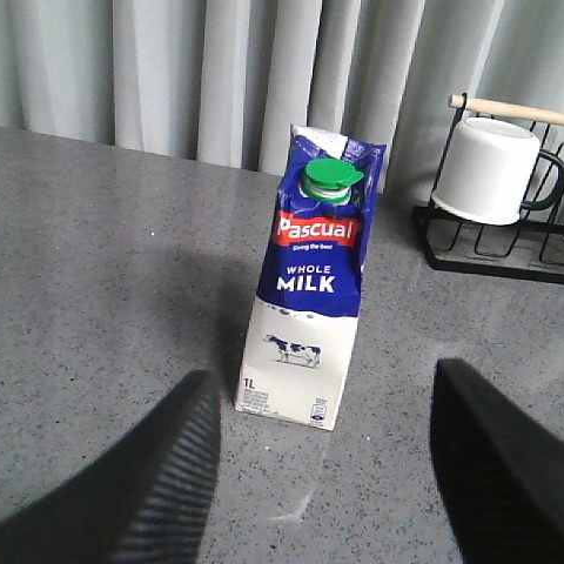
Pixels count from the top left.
How much distance separates the camera from the milk carton? Use a full sentence.
Looking through the camera, the milk carton is about 0.362 metres away.
real length of the milk carton? Use a full sentence.
At its longest, the milk carton measures roughly 0.205 metres.
Please work out how wide the plain white mug located at column 491, row 153 is. Use a full sentence.
The real-world width of the plain white mug located at column 491, row 153 is close to 0.130 metres.
For the milk carton, is its width over 0.04 metres?
Yes
